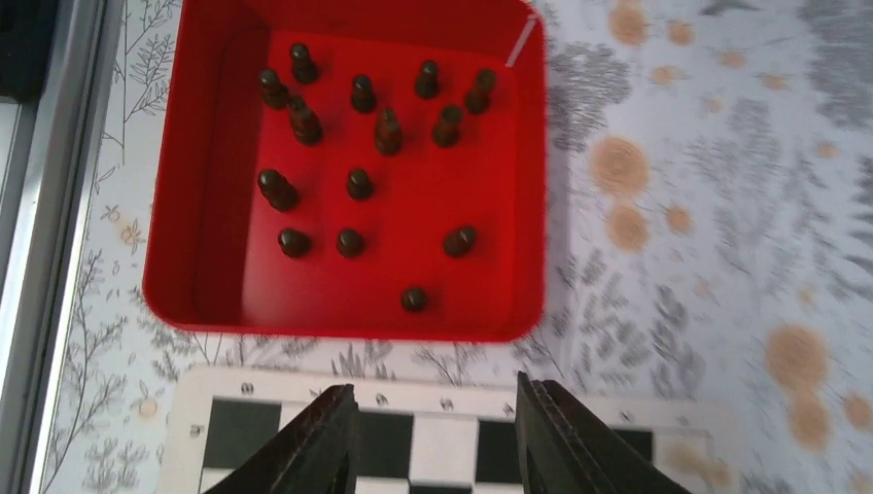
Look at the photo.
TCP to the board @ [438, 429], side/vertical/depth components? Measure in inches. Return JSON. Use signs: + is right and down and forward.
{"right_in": -0.2, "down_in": 5.1, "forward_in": 4.4}
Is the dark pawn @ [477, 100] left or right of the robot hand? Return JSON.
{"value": "right"}
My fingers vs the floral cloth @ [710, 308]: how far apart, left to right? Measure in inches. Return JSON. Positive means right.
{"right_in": 6.8}
